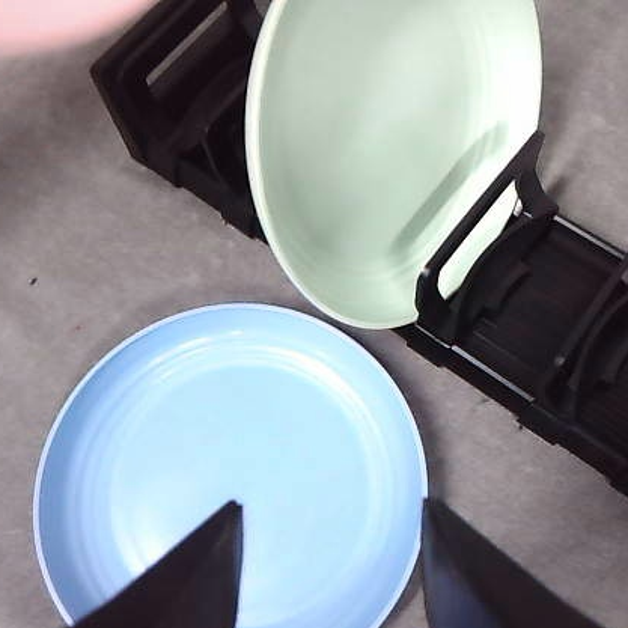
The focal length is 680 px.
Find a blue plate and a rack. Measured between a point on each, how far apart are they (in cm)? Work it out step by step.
Blue plate: pixel (234, 488), depth ≈ 36.7 cm
Rack: pixel (618, 378), depth ≈ 37.4 cm
Difference across the image ≈ 21.8 cm
Depth difference = 37.4 − 36.7 = 0.7 cm
Total distance = √(difference across the image² + depth difference²) = √(21.8² + 0.7²) = 21.8 cm
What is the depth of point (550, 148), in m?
0.43
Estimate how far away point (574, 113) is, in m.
0.44
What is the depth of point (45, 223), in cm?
42.7
